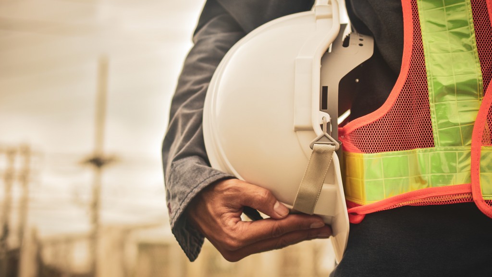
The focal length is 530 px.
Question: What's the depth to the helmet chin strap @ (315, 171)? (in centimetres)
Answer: Close to 64.0 centimetres.

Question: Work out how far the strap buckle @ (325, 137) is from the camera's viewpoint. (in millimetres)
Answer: 631 millimetres from the camera.

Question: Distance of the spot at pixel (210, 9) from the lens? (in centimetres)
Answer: 85.2 centimetres.

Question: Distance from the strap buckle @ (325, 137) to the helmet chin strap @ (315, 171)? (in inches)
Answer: About 1.7 inches, straight-line.

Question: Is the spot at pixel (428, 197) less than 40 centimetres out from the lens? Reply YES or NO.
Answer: NO.

